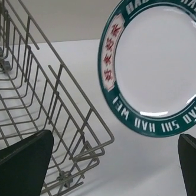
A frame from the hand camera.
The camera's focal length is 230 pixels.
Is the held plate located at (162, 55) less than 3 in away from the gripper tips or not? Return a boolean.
False
